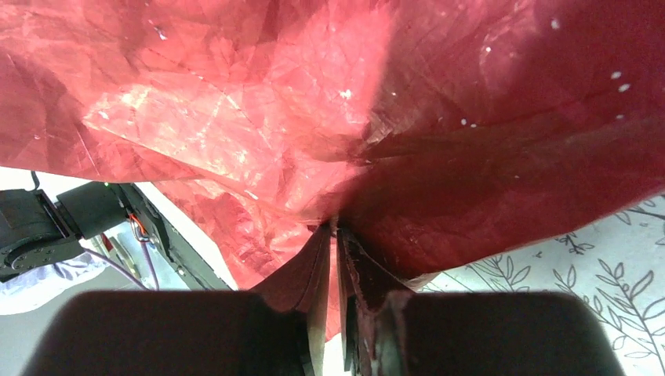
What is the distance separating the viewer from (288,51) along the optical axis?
11.2cm

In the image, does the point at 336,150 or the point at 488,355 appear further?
the point at 336,150

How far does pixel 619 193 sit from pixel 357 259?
6.7 centimetres

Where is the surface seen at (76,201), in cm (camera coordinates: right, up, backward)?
(-30.1, -1.4, -39.5)

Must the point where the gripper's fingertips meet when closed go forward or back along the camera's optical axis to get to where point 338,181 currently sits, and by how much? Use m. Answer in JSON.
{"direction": "back", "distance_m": 0.026}

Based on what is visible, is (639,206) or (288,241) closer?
(639,206)

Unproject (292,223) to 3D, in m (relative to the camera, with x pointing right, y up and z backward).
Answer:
(-0.018, -0.015, -0.152)

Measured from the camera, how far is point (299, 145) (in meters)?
0.12

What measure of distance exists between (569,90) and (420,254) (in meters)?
0.07

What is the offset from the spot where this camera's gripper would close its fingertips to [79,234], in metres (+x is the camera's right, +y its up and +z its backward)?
(-0.296, -0.034, -0.245)

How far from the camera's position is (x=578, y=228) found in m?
0.08

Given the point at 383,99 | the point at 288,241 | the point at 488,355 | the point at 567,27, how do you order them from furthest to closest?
1. the point at 288,241
2. the point at 383,99
3. the point at 567,27
4. the point at 488,355

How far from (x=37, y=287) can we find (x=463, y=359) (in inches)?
26.62

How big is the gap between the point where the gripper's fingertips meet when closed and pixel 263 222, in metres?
0.04

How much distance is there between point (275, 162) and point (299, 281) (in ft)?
0.20

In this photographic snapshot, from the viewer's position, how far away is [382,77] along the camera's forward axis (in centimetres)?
9.6

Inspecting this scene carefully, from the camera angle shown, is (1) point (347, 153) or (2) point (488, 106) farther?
(1) point (347, 153)

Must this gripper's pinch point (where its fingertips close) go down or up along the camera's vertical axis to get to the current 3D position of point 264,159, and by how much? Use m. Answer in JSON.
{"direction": "up", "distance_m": 0.031}

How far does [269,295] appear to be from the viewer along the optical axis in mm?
77

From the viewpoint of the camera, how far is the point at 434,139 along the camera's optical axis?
9.6cm

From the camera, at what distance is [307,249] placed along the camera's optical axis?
115 millimetres

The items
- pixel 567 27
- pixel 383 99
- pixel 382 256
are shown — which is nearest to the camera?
pixel 567 27

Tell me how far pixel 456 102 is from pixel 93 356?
0.09m

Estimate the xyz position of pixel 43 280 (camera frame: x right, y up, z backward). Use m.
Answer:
(-0.442, -0.138, -0.514)

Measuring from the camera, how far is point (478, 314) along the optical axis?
0.108 feet

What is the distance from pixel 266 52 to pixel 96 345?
106mm

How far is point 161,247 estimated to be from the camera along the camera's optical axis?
0.41 meters
